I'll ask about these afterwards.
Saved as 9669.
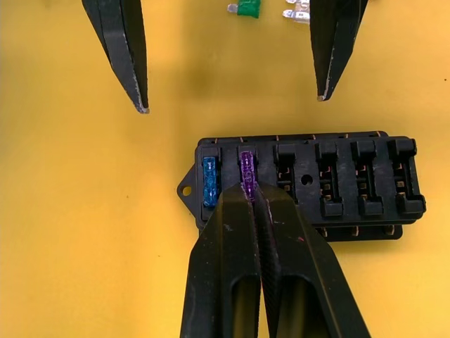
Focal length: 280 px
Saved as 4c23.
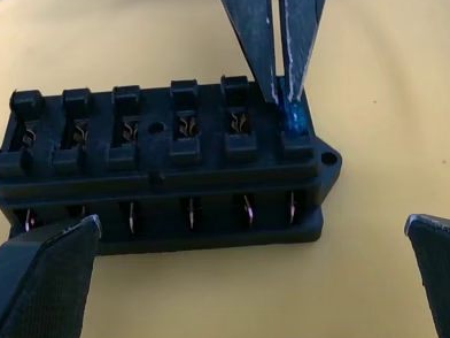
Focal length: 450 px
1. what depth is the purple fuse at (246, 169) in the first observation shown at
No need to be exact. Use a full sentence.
The picture puts the purple fuse at (246, 169) in the first observation shown at a depth of 4 inches.
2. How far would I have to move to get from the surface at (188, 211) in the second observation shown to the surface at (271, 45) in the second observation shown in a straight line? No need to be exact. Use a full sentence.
As the crow flies, the surface at (188, 211) in the second observation shown to the surface at (271, 45) in the second observation shown is 2 inches.
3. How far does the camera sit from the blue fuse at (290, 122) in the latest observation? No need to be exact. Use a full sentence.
From the lens, the blue fuse at (290, 122) in the latest observation is about 5 inches away.
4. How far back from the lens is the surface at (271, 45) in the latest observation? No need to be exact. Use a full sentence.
The surface at (271, 45) in the latest observation appears at a camera distance of 5 inches.
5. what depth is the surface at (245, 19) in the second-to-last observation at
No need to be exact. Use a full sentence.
The surface at (245, 19) in the second-to-last observation has a depth from the camera of 6 inches.
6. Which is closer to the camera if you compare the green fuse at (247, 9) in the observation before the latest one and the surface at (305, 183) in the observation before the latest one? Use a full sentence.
In the comparison between the green fuse at (247, 9) in the observation before the latest one and the surface at (305, 183) in the observation before the latest one, the closer to the camera is the surface at (305, 183) in the observation before the latest one.
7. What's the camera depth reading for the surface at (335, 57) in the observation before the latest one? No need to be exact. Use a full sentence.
Measured from the camera, the surface at (335, 57) in the observation before the latest one is 4 inches away.
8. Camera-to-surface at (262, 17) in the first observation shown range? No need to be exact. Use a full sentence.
The surface at (262, 17) in the first observation shown lies at roughly 6 inches from the camera.
